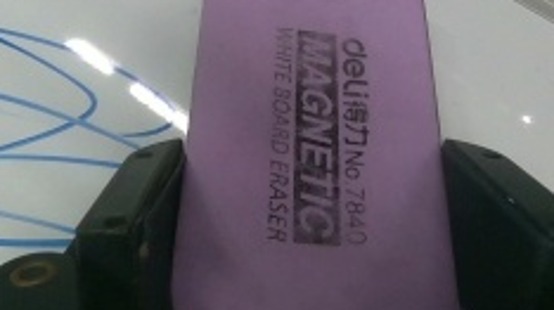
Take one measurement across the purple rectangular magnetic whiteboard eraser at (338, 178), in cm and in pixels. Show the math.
Real size ≈ 4.3 cm
Endpoints: (185, 178), (441, 178)
Apparent size = 441 − 185 = 256 px
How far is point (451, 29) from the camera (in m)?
0.150
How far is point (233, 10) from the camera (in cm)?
9.4
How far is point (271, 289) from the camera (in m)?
0.079
